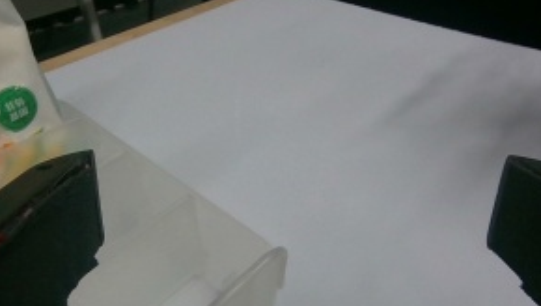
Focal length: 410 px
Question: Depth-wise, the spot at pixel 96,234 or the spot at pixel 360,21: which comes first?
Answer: the spot at pixel 96,234

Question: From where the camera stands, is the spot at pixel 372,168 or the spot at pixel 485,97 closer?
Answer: the spot at pixel 372,168

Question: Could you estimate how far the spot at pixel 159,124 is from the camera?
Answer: roughly 34.5 cm

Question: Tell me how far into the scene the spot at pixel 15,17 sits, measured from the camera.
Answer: roughly 21.4 cm

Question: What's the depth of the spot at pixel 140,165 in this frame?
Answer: roughly 22.5 cm

